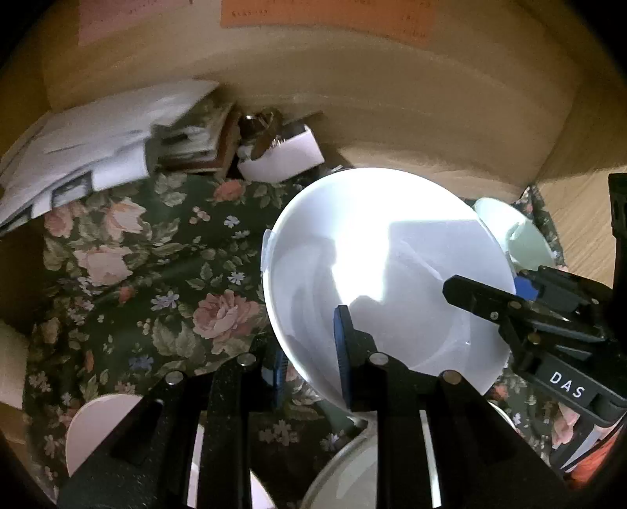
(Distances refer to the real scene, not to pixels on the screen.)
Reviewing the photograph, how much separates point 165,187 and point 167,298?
10.6cm

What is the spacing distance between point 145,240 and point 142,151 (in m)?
0.076

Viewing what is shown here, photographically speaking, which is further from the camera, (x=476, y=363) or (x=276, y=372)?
(x=476, y=363)

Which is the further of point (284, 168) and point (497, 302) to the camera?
point (284, 168)

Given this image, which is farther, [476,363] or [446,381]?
[476,363]

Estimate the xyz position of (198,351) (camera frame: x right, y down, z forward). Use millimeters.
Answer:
(-94, 80, 168)

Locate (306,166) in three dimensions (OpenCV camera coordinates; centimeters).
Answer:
(-0.6, -7.6, 20.3)

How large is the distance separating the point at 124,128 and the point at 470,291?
23.2 centimetres

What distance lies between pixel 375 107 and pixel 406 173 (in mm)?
137

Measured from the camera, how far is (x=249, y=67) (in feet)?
0.582

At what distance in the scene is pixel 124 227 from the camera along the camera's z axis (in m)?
0.136

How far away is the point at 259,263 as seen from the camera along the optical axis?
8.81 inches

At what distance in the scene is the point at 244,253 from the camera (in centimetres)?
22.8

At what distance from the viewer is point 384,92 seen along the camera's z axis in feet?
0.689

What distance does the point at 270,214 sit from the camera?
190mm

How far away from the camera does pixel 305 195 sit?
12.2 cm

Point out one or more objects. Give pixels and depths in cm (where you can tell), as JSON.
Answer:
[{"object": "big white plate", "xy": [376, 266], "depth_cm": 15.4}, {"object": "pale dish", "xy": [98, 427]}]

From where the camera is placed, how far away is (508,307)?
0.088m
